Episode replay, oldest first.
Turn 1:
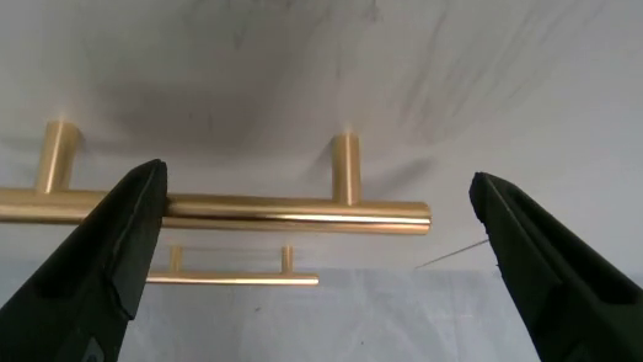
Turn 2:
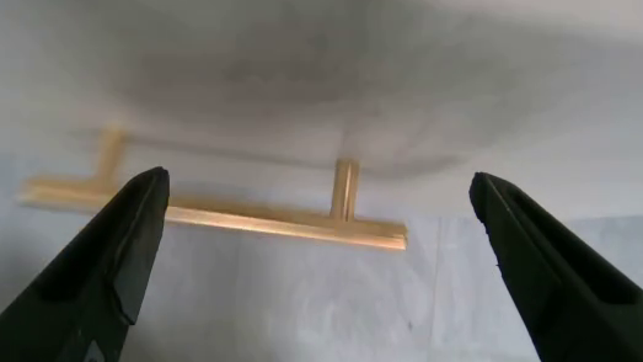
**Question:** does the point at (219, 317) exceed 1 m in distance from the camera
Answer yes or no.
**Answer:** No

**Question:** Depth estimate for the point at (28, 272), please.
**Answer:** About 0.492 m

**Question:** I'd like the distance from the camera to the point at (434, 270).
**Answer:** About 0.607 m

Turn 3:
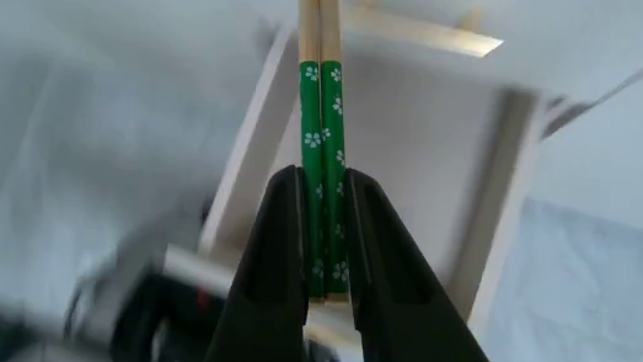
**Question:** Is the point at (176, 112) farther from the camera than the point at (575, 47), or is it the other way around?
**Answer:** The point at (176, 112)

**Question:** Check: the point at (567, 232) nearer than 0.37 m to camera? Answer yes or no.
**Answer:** No

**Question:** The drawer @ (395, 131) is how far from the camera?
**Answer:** About 0.646 m

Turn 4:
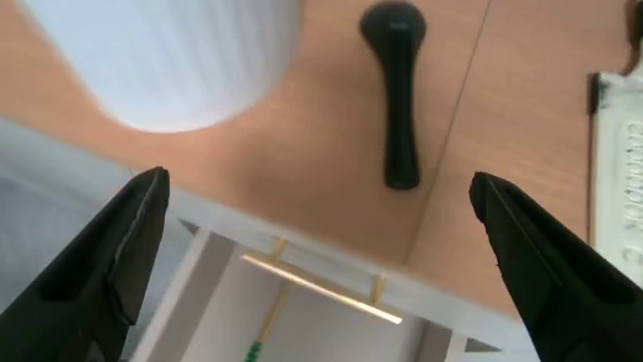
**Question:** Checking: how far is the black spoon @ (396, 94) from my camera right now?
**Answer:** About 0.260 m

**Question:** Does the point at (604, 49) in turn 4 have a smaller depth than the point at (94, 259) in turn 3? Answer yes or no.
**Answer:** Yes

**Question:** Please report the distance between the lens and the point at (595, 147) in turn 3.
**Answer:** About 0.604 m

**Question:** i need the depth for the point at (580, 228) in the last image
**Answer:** About 0.250 m

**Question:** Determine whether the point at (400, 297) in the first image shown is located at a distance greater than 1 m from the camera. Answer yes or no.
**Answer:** No

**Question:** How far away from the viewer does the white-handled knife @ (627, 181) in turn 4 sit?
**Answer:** About 0.255 m

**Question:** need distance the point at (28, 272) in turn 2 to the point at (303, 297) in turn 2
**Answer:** About 0.362 m

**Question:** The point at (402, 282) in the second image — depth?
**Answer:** About 0.593 m

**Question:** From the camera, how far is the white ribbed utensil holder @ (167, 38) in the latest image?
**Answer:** About 0.180 m

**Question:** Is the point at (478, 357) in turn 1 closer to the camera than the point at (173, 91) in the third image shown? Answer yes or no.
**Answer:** Yes

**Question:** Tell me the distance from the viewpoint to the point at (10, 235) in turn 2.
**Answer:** About 0.495 m

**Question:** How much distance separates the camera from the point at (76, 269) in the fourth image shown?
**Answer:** About 0.085 m

